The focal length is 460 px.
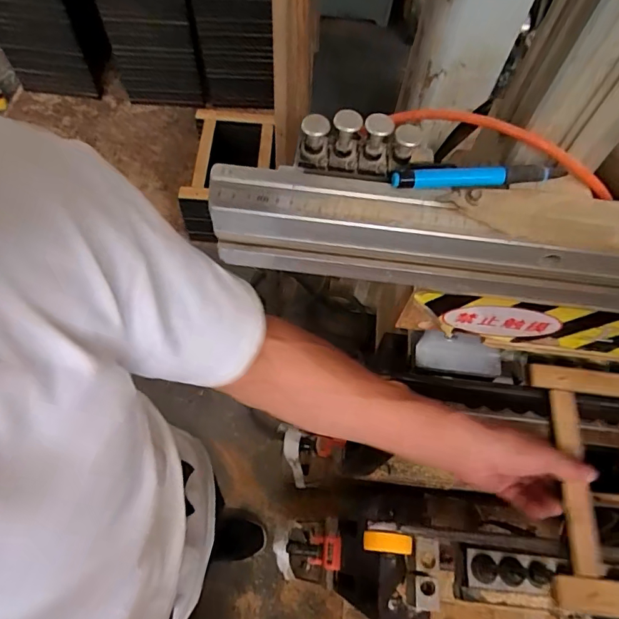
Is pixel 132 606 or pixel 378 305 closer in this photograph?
pixel 132 606

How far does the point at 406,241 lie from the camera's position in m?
0.33

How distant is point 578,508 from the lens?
0.46 meters

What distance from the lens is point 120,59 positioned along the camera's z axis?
3.794 ft

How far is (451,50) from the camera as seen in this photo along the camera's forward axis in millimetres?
830

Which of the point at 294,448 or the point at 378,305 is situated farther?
the point at 378,305

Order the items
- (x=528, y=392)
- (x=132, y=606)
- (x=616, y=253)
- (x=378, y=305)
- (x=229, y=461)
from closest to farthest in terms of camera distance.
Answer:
(x=616, y=253), (x=132, y=606), (x=528, y=392), (x=229, y=461), (x=378, y=305)

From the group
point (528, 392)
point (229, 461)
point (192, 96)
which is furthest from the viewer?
point (229, 461)

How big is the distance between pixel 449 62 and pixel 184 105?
2.306ft

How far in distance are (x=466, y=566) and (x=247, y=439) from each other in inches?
38.63

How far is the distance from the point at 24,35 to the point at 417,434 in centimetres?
126.7

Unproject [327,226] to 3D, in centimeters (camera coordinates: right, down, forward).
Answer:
(1.3, -5.9, 32.3)

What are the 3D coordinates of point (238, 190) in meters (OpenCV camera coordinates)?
(-0.050, -0.084, 0.320)

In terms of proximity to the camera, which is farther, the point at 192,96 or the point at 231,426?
the point at 231,426

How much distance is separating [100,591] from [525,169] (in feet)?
1.35

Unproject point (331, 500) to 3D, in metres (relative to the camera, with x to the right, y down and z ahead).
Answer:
(0.067, 0.573, 1.370)

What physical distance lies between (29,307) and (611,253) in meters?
0.35

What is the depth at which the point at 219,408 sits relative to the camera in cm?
149.9

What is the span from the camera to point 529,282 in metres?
0.36

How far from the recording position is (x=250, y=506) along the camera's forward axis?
1.40 m

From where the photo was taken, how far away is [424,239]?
0.33 meters

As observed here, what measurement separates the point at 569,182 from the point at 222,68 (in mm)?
1039

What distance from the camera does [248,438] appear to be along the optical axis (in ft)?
4.80
